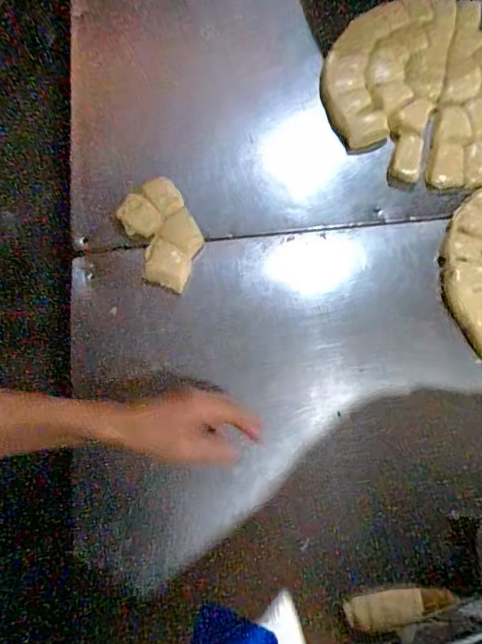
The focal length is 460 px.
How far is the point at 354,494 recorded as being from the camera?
51.4cm

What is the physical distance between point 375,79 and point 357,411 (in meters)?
0.458

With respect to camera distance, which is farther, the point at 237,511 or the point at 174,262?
the point at 174,262

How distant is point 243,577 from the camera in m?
0.498

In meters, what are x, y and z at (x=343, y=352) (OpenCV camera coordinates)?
(0.124, 0.038, 0.558)

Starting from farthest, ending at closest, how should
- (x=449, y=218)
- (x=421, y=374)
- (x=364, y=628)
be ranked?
(x=449, y=218)
(x=421, y=374)
(x=364, y=628)

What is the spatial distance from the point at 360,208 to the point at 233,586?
0.492m

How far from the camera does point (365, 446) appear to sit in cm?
52.3

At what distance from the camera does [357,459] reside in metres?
0.522

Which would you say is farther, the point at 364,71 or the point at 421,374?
the point at 364,71

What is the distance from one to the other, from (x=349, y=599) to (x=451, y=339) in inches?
12.65

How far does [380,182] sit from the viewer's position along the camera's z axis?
63.4 centimetres

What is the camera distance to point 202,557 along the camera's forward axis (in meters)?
0.504

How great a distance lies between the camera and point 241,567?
501mm

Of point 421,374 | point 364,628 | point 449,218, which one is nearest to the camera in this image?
point 364,628

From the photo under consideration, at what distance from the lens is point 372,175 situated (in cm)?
63.7

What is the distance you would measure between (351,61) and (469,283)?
0.359 meters

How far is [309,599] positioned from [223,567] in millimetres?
98

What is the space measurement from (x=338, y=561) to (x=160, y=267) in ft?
1.304

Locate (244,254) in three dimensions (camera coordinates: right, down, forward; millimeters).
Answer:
(5, -88, 608)

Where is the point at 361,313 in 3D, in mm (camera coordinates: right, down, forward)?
(151, -10, 579)

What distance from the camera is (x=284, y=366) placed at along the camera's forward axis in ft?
1.839

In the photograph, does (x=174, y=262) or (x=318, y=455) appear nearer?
(x=318, y=455)
